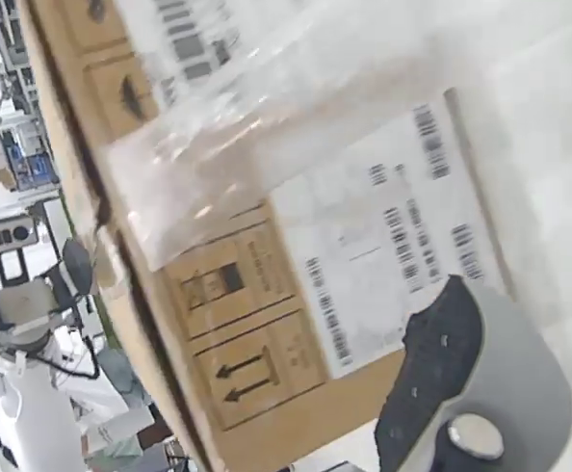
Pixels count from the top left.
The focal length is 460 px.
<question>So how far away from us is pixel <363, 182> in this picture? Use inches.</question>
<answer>7.9 in</answer>
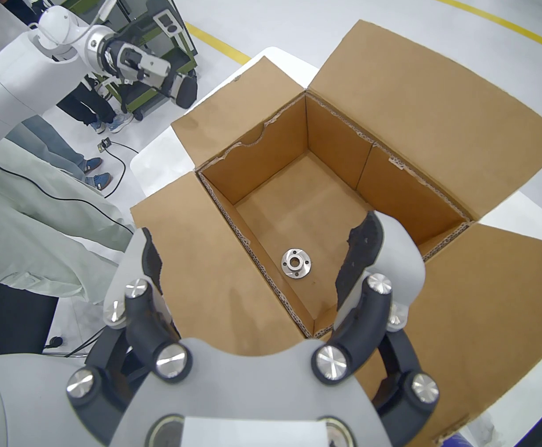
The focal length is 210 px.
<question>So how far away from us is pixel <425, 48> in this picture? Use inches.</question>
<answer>9.7 in</answer>
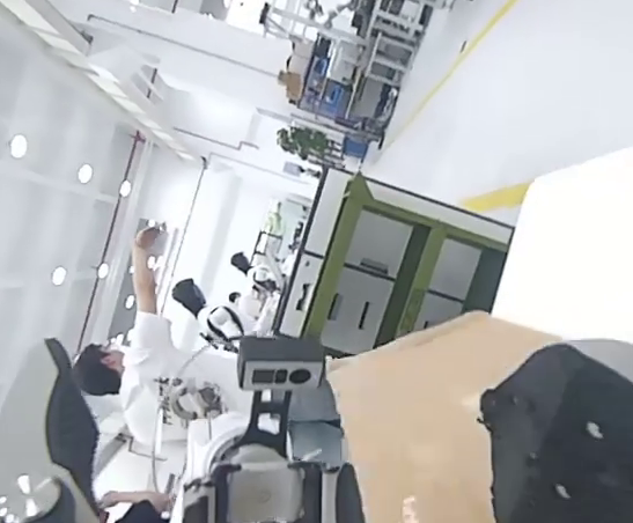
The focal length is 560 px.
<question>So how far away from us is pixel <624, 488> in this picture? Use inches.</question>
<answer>2.9 in</answer>
